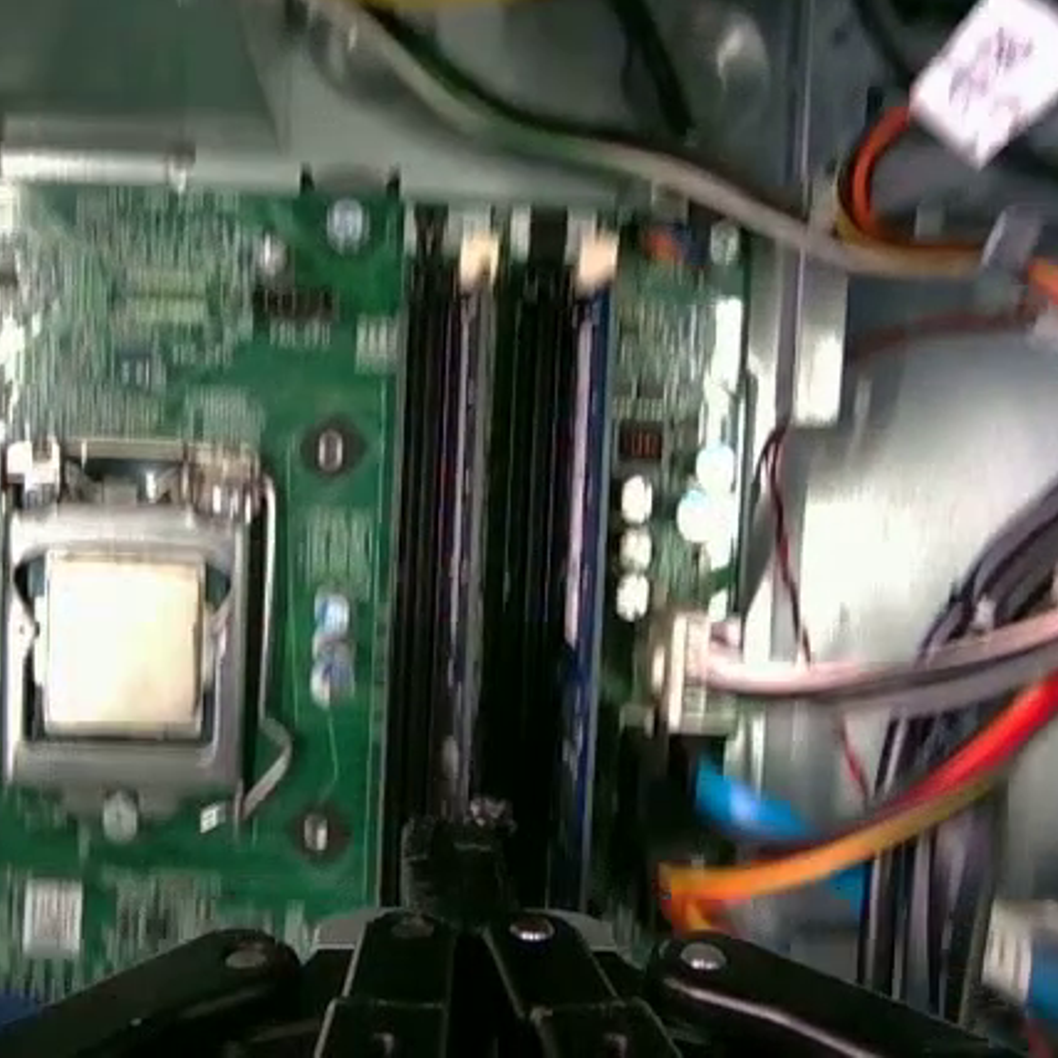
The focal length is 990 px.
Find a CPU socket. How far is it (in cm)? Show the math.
Pixel: (127, 613)
Edge pixels: (123, 788), (131, 444)
Size in the image = √((131 − 123)² + (788 − 444)²) = 344 px
Physical size ≈ 6.6 cm
Distance from the camera = focal length × physical size / size in the image = 990 × 6.6 / 344 = 19.0 cm
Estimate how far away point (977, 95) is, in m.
0.12
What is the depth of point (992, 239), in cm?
16.0
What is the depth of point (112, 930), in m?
0.19
